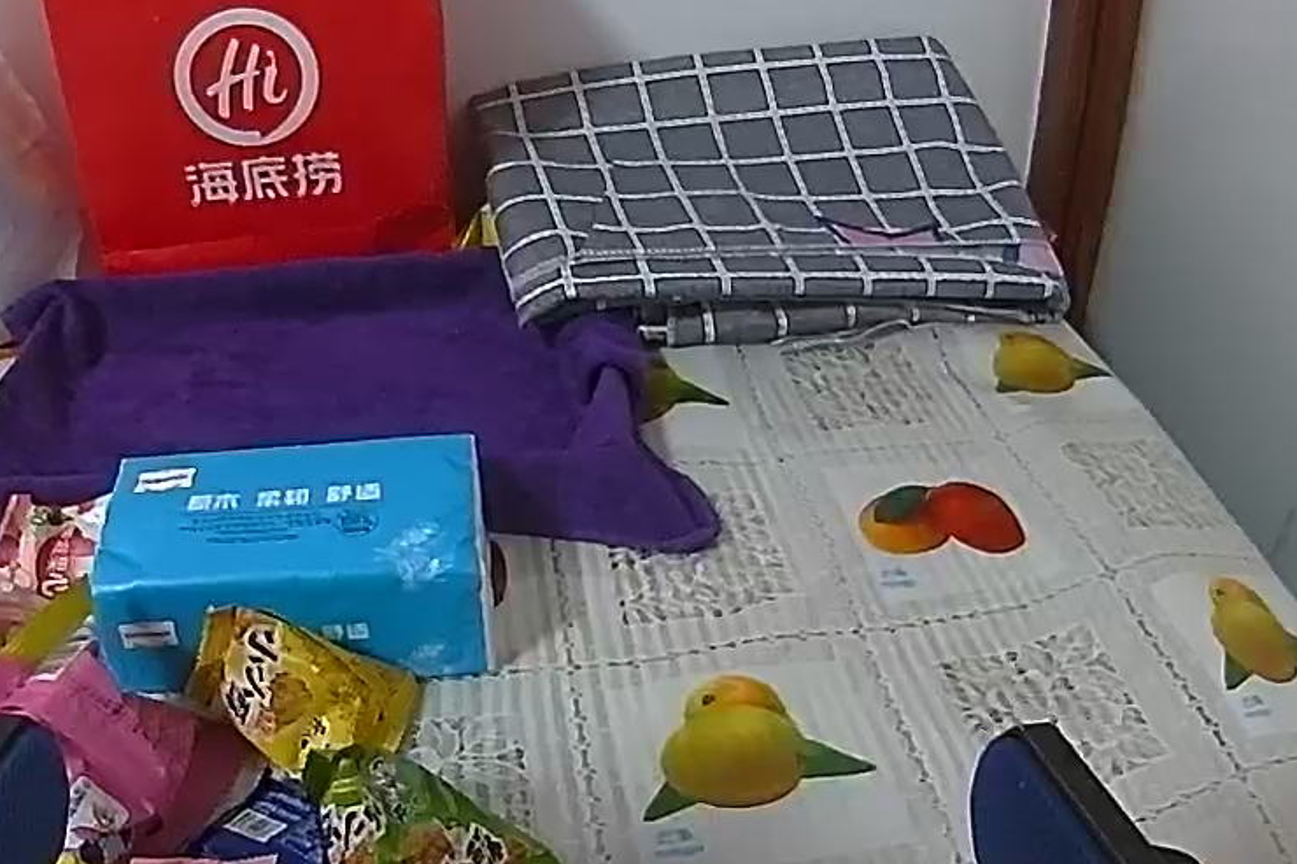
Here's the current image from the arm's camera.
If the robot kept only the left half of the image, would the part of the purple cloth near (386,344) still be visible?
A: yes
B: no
A: yes

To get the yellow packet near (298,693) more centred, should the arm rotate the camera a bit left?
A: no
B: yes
B: yes

